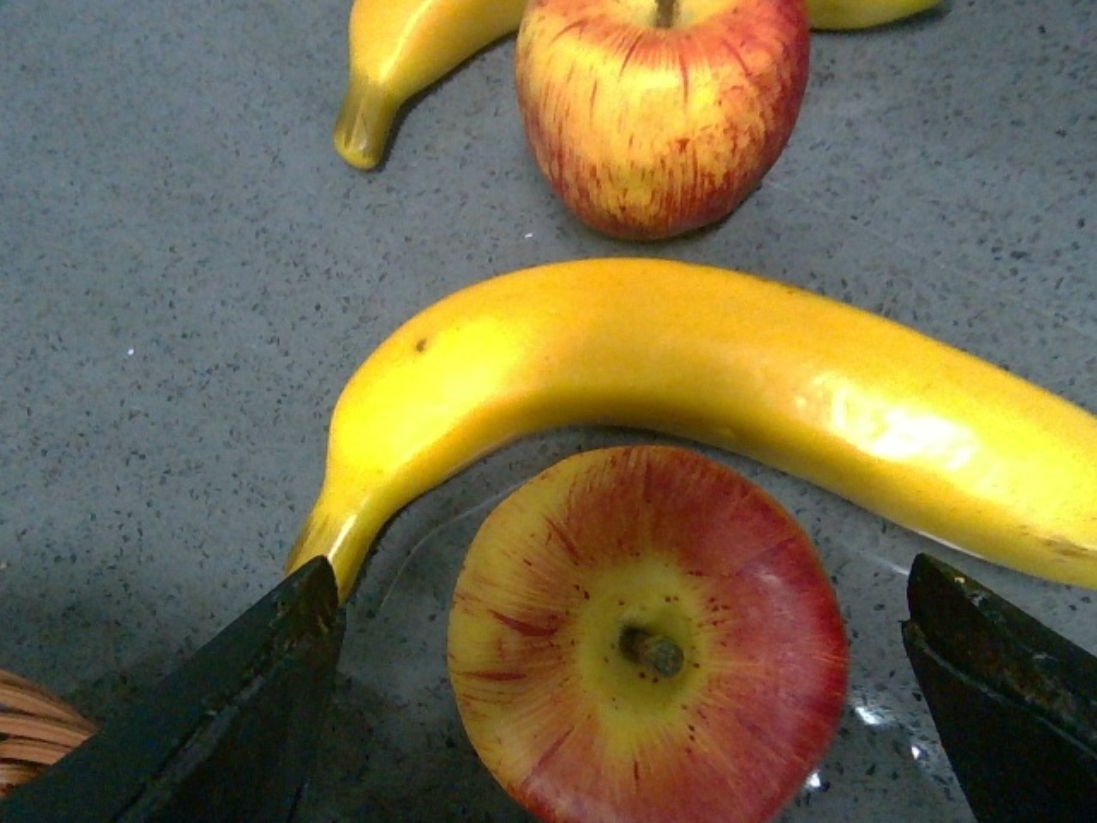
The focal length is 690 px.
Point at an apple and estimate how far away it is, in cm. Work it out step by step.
Location: (648, 650)
Endpoints: (449, 633), (844, 633)
Span in the image = 844 - 449 = 395 px
Real span: about 6.2 cm
Depth = focal length * real span / span in the image = 690 * 6.2 / 395 = 10.8 cm
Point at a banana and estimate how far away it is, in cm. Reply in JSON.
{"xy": [782, 376], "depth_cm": 14.3}
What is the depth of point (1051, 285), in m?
0.17
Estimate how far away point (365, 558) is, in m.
0.18
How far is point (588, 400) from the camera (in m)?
0.16
